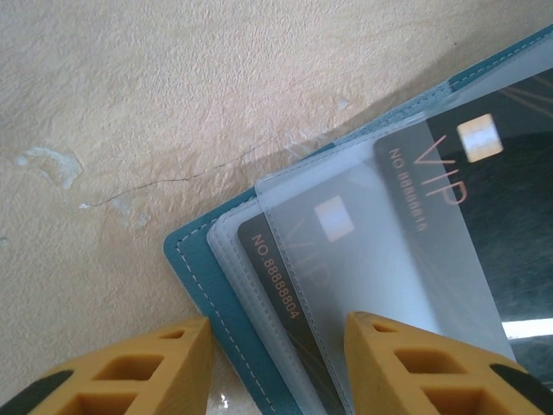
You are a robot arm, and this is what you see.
**If the dark grey credit card at (256, 238) and the black VIP card at (480, 163) traded places, would the black VIP card at (480, 163) then be on the left or right of the dark grey credit card at (256, 238) in the photo?**
Left

**If something were placed exactly halfway between the black VIP card at (480, 163) and the dark grey credit card at (256, 238), would it appear to the right of the black VIP card at (480, 163)?**
No

**In top-left-origin pixel coordinates, would checking whether the y of the dark grey credit card at (256, 238) exceeds the y of the black VIP card at (480, 163) return true?**
Yes

